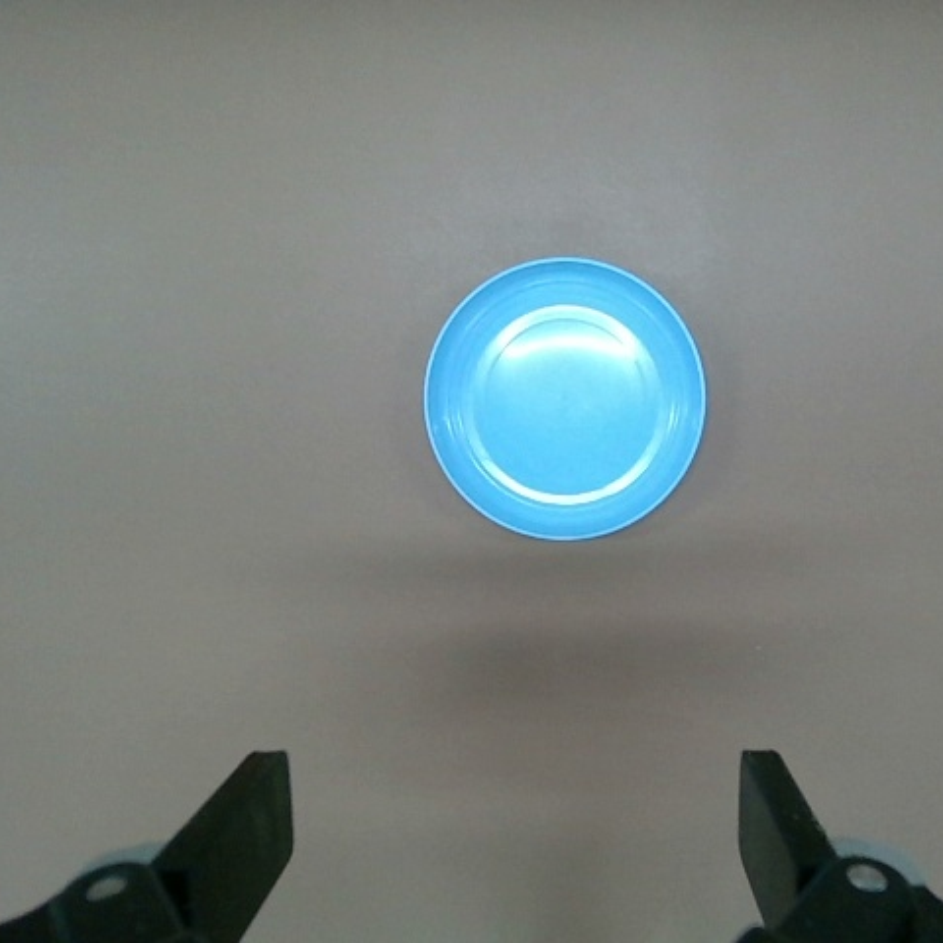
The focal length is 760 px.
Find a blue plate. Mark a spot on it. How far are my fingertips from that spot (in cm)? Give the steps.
Where the fingertips would meet: pixel (518, 768), depth ~ 16.4 cm
Blue plate: pixel (566, 374), depth ~ 54.8 cm
Ahead = object depth - fingertip depth = 54.8 - 16.4 = 38.4 cm
Right of the fingertips ~ 1.1 cm
Down from the fingertips ~ -13.8 cm
Straight-line distance = sqrt(ahead**2 + right**2 + down**2) = sqrt(38.4**2 + 1.1**2 + (-13.8)**2) = 40.8 cm
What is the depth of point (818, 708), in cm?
58.3
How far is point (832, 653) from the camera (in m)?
0.577
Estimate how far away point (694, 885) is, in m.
0.605
